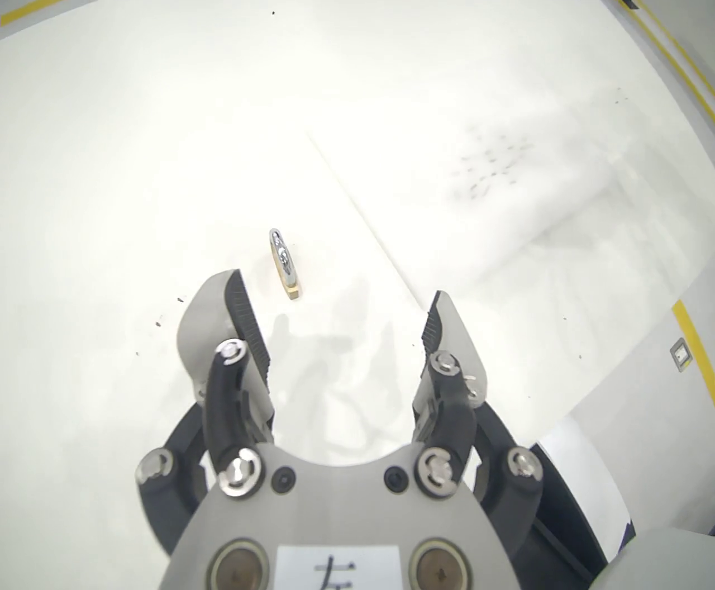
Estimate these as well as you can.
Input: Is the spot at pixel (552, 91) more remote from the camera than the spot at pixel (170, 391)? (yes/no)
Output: yes
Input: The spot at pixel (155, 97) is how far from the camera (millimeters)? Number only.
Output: 220
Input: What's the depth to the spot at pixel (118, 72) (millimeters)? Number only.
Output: 217
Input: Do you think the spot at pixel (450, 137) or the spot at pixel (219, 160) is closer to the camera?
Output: spot at pixel (219, 160)
